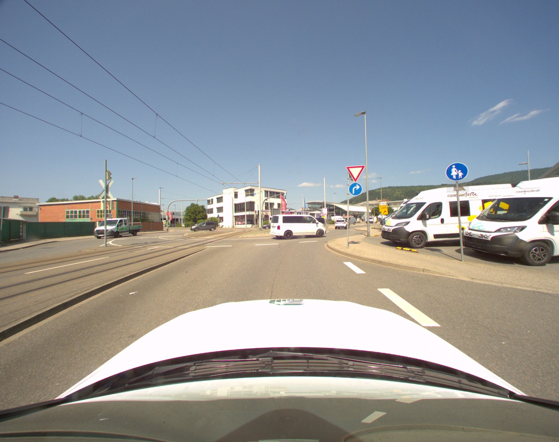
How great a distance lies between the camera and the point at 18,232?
2013 centimetres

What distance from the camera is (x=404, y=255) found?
7.87 m

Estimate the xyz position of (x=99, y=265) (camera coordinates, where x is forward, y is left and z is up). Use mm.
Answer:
(7391, 6482, -1607)

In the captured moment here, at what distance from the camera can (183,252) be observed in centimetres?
1020

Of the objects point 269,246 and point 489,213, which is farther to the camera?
point 269,246

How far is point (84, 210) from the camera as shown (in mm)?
34752

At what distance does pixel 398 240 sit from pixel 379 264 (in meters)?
3.07

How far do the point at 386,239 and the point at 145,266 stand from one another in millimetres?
10187

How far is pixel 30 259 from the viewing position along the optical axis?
904cm

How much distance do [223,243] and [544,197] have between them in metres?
15.0

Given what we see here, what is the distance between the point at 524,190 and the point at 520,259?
2.48 metres

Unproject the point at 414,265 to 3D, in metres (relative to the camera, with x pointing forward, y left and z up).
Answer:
(6.24, -3.91, -1.33)

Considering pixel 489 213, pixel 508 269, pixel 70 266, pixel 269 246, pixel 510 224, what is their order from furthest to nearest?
pixel 269 246
pixel 489 213
pixel 70 266
pixel 510 224
pixel 508 269

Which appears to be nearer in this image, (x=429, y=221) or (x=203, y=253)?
(x=429, y=221)

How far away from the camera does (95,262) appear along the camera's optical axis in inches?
311

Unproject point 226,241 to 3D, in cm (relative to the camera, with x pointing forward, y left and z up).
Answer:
(1670, 455, -170)

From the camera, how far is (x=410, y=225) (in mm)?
9167

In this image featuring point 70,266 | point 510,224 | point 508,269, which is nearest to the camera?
point 508,269

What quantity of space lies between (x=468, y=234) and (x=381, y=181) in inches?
1380

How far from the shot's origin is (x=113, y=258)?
907 cm

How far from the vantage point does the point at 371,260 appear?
737 cm

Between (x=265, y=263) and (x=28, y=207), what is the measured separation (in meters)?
88.8

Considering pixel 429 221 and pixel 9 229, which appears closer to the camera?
pixel 429 221
